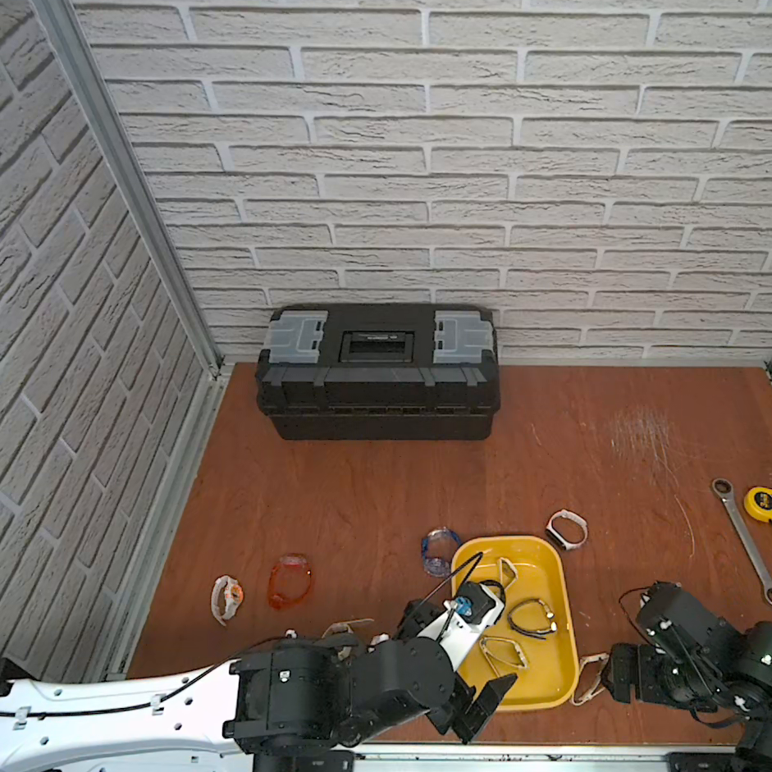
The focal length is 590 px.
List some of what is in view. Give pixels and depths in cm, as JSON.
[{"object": "yellow tape measure", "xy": [764, 504], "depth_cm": 99.5}, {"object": "black plastic toolbox", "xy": [327, 372], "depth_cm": 97.8}, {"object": "silver ratchet wrench", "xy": [723, 487], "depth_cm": 104.0}]
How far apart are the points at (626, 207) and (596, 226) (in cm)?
6.0
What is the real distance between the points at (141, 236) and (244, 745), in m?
0.865
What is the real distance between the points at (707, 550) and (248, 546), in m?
0.749
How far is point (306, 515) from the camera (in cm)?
99.7
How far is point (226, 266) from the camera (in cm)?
110.0
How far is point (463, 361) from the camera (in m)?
0.993
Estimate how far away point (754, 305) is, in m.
1.169
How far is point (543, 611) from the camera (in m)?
0.869
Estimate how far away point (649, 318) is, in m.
1.199
